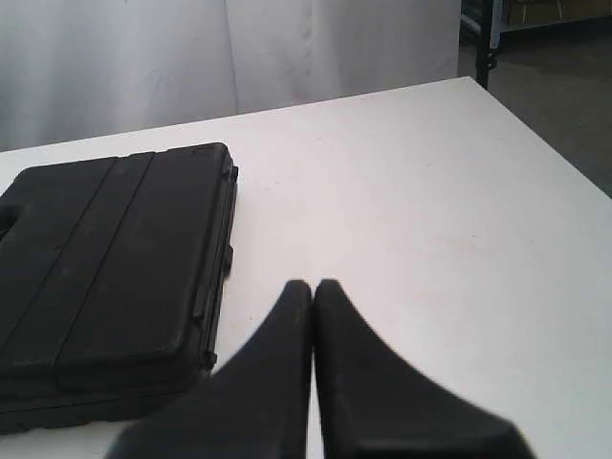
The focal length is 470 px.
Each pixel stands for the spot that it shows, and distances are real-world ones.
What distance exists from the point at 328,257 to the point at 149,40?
1.865ft

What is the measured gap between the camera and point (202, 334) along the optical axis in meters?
0.299

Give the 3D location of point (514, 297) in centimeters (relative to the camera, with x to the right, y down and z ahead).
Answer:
(15.3, 6.4, 34.6)

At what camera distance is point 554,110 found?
2121mm

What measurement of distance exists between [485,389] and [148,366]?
0.201m

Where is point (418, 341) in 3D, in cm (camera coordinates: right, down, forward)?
(7.8, 9.0, 32.4)

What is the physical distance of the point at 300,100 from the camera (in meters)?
0.840

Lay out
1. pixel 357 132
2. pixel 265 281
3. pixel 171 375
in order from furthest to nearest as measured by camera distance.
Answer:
pixel 357 132, pixel 265 281, pixel 171 375

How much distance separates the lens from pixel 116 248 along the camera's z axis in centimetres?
34.9

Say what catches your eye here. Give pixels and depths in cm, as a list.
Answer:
- case (105, 269): 33.0 cm

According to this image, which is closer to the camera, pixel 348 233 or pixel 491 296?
pixel 491 296

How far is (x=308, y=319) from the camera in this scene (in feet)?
0.316

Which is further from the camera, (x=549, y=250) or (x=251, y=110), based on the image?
(x=251, y=110)

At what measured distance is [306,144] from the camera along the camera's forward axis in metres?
0.576

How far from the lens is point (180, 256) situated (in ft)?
1.093

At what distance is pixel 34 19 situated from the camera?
30.21 inches

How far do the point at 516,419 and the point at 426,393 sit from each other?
25.0 cm

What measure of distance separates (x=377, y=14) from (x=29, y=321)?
706 millimetres
